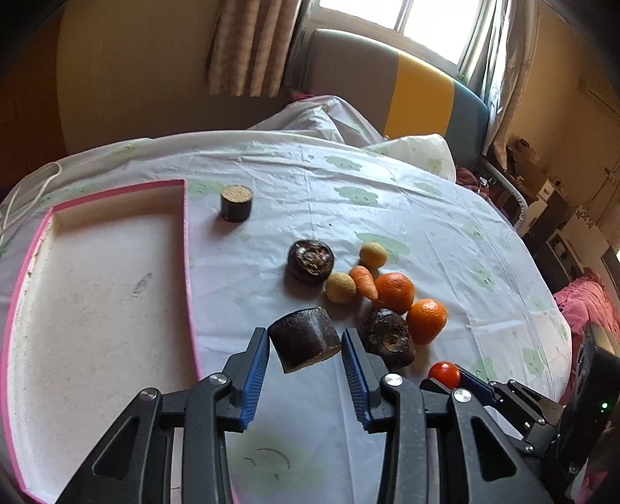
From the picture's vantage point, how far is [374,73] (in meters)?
0.728

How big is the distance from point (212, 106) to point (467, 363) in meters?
1.261

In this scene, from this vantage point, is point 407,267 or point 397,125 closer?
point 407,267

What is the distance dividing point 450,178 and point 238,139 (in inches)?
24.08

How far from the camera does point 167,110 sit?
32.95 inches

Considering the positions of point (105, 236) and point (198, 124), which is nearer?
point (105, 236)

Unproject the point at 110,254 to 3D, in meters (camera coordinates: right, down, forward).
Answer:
(-0.187, -0.015, 0.172)

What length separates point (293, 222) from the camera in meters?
0.257

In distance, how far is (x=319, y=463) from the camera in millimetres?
117

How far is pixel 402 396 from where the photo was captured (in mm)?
67

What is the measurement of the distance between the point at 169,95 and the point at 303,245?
120.6 centimetres

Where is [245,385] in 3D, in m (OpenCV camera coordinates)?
(-0.021, 0.041, 0.076)

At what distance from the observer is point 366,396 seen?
0.072 m

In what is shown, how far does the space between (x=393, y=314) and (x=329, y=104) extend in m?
0.726

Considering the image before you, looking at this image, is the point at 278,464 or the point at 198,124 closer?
the point at 278,464

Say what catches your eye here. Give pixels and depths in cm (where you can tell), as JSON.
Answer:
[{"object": "pink tray", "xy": [182, 250]}, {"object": "sofa", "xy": [422, 97], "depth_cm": 81.3}, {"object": "small dark cylinder", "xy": [236, 203], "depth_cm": 22.2}]

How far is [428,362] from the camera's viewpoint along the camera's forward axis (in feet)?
0.594

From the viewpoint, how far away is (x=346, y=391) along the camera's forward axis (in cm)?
15.5
